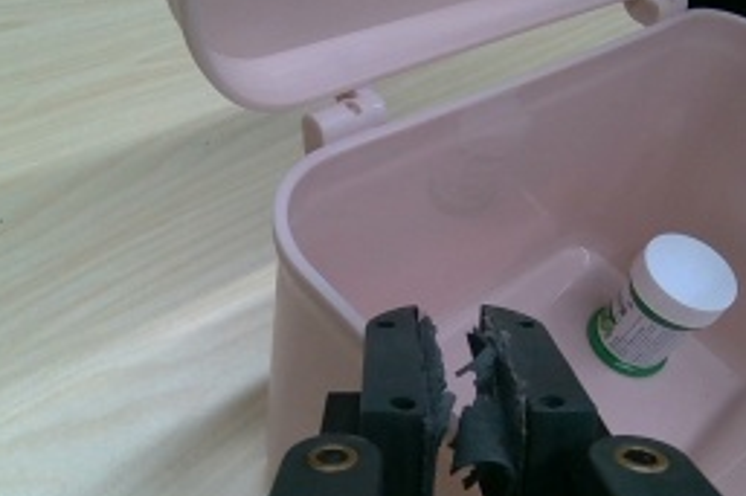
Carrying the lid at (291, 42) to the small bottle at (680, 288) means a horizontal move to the right in the frame.
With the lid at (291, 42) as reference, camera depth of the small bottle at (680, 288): farther.
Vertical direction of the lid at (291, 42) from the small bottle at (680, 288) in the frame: up
